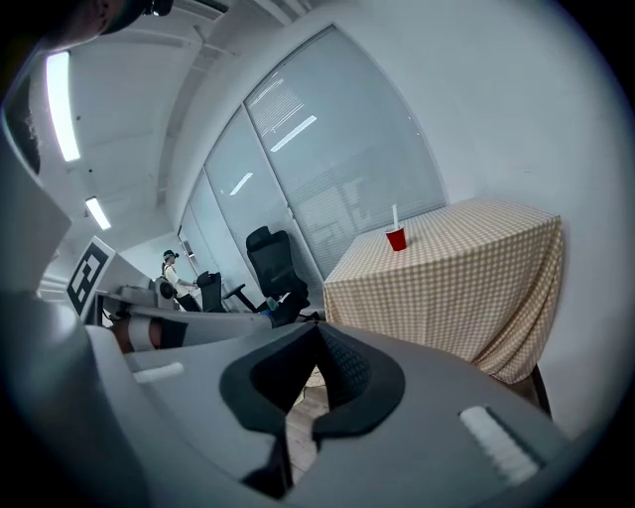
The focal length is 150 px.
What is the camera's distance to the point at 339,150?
884mm

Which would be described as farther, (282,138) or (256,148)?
(256,148)

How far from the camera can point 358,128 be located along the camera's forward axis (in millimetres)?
772

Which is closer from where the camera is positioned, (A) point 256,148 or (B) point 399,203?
(B) point 399,203

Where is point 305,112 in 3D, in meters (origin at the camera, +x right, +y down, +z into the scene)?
(-0.092, -1.011, 0.868)

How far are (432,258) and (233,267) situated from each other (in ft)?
7.95

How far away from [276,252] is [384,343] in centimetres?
134.9

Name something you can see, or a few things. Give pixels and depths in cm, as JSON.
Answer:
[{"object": "cup", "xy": [397, 238], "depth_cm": 46.6}]

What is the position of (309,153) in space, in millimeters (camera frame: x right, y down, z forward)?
(-63, -715, 989)

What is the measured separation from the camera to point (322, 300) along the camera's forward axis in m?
1.45

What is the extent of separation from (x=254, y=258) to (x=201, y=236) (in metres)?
1.90

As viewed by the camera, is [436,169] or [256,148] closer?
[436,169]

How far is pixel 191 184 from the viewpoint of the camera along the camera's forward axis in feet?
6.47

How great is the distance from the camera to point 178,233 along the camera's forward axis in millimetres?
3460

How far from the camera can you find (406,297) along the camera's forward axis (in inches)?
15.95

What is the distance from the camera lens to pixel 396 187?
2.687 feet

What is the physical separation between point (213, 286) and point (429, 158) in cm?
239.0

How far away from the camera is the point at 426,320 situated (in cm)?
40.5
